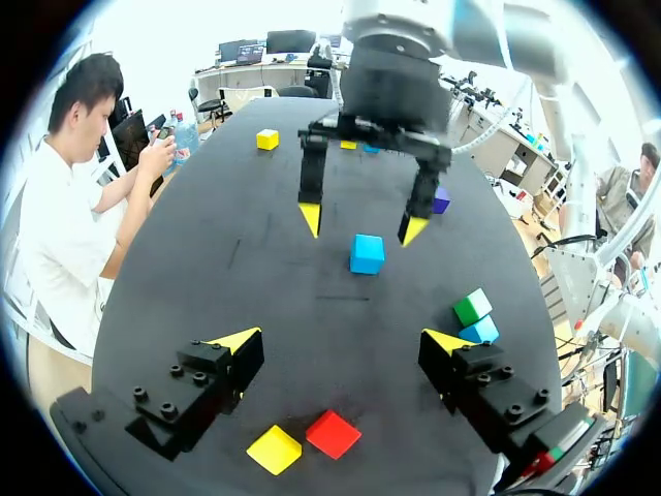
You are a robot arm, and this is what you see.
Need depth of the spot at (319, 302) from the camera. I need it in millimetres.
214
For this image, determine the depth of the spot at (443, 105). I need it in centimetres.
8.9
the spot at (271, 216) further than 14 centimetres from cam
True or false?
true
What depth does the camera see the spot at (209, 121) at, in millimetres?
2006
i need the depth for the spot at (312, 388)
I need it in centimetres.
16.4
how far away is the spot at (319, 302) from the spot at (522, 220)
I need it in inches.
102.9
